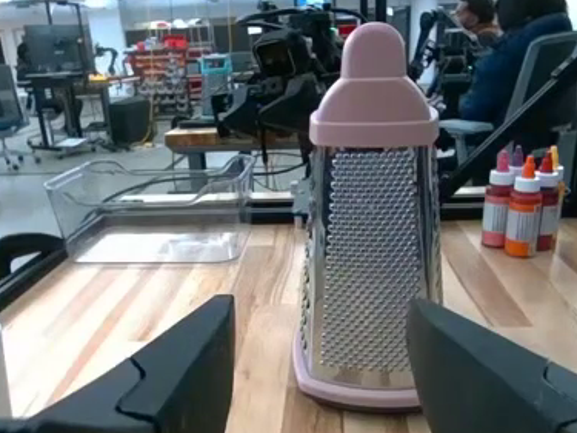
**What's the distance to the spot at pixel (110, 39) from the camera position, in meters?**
4.36

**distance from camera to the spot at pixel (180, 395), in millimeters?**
65

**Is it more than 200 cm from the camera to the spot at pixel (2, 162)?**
Yes

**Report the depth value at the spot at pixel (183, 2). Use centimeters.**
421

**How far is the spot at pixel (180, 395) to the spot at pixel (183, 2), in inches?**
181

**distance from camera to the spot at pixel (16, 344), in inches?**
18

